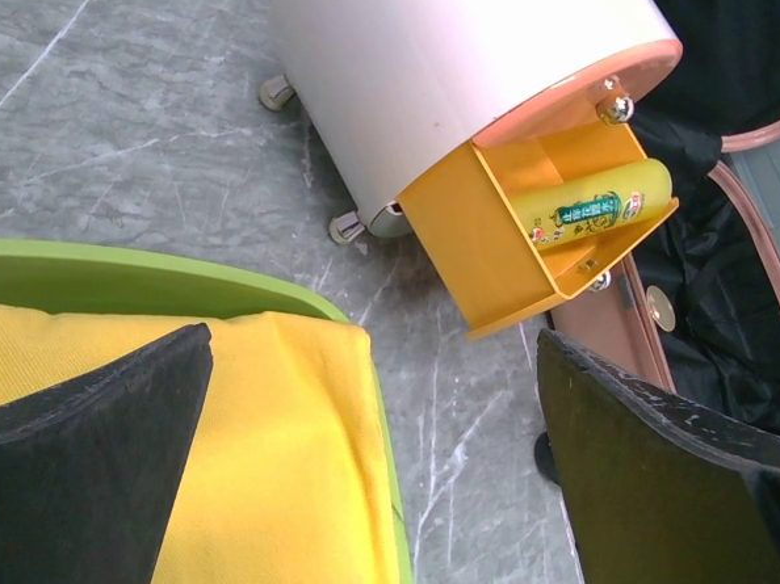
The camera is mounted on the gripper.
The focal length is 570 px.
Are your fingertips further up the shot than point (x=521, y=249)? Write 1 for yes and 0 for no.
0
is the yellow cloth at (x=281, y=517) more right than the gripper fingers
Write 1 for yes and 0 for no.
0
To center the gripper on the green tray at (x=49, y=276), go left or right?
left
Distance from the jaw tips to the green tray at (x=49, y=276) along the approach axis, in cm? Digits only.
7.6
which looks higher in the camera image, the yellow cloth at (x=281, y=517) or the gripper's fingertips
the gripper's fingertips
